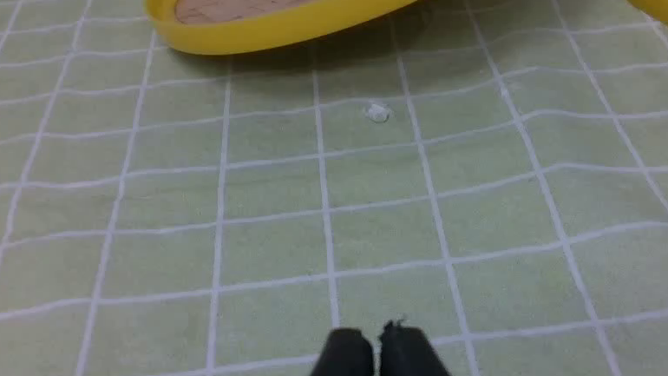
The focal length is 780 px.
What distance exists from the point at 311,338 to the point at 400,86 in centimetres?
16.6

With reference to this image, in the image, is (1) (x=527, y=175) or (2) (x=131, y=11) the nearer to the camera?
(1) (x=527, y=175)

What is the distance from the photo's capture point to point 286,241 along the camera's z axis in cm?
33.5

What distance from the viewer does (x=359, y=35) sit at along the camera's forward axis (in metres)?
0.453

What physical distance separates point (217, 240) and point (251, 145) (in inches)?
2.54

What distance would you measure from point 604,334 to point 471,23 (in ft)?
0.734

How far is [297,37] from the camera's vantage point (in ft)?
1.220

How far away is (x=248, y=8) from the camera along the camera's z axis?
0.459 metres

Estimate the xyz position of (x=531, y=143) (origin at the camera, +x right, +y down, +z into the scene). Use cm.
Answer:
(9.2, -2.1, 36.3)

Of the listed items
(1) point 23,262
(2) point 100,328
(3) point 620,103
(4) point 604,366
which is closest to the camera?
(4) point 604,366

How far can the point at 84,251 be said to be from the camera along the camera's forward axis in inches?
13.54

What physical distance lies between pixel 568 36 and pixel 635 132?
0.290 feet

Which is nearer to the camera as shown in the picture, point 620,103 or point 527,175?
point 527,175

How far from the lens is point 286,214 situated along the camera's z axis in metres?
0.347

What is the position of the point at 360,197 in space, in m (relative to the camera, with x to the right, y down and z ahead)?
(0.012, 0.004, 0.351)

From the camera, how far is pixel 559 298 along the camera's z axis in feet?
0.973

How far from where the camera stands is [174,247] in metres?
0.340

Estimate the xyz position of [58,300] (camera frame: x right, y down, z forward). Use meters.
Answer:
(-0.112, 0.046, 0.324)

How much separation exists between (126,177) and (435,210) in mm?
150

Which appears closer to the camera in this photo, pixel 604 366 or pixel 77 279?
pixel 604 366

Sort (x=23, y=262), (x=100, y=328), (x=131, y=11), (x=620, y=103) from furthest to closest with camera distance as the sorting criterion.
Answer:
(x=131, y=11) > (x=620, y=103) > (x=23, y=262) > (x=100, y=328)

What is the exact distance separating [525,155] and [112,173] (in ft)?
0.646

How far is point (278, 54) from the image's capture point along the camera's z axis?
0.447 m
